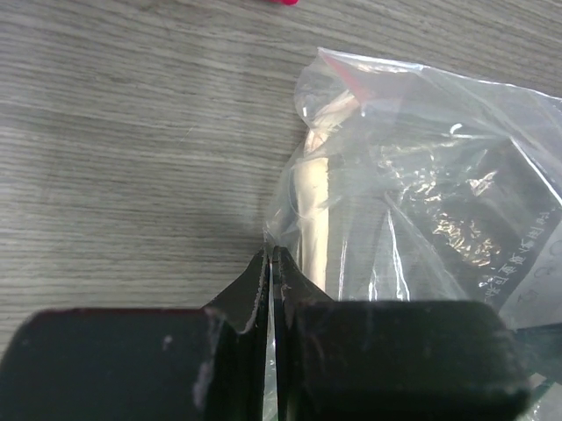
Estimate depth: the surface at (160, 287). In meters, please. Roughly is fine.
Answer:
~0.14 meters
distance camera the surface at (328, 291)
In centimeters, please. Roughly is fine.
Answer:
~17 centimeters
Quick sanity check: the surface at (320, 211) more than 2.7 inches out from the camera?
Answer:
yes
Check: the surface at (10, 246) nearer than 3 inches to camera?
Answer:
no
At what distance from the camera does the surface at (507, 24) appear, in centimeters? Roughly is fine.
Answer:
~17 centimeters
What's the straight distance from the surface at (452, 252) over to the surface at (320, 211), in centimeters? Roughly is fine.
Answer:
~8 centimeters
